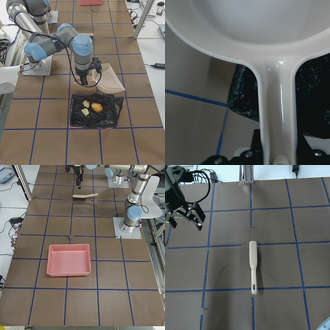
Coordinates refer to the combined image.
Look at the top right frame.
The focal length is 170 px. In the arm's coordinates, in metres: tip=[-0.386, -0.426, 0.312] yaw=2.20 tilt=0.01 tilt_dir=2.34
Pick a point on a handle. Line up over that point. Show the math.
Handle: pixel (277, 112)
Where the gripper would land: (277, 140)
Gap right in the picture ≈ -0.002 m
Gap up in the picture ≈ 0.033 m
Picture right, in the arm's axes = (cos(yaw), sin(yaw)) = (cos(2.20), sin(2.20)) = (-0.589, 0.808)
Picture up, in the arm's axes = (-sin(yaw), cos(yaw)) = (-0.808, -0.589)
Move = gap right · picture right + gap up · picture up = -0.002 · (-0.589, 0.808) + 0.033 · (-0.808, -0.589) = (-0.025, -0.021) m
Target = tip + move = (-0.386, -0.426) + (-0.025, -0.021) = (-0.411, -0.447) m
Length of the move = √((-0.025)² + (-0.021)²) = 0.033 m
Lined up before the move (within 0.02 m)? 0.033 ≥ 0.02, so no
